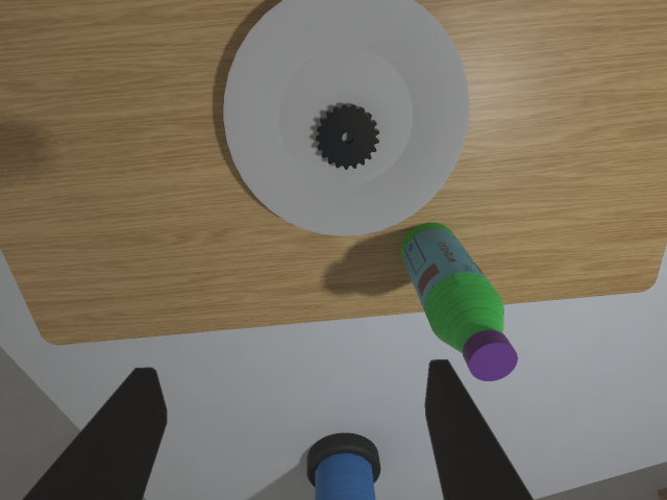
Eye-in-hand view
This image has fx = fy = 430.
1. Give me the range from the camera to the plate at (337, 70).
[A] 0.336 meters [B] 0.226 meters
A
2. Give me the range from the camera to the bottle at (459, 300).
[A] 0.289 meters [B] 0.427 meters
A
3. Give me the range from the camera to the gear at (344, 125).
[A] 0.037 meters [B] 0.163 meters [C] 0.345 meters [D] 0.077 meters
C
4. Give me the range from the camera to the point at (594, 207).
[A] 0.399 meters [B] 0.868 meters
A
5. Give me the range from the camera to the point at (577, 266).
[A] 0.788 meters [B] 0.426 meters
B
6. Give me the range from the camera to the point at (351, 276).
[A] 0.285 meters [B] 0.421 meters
B
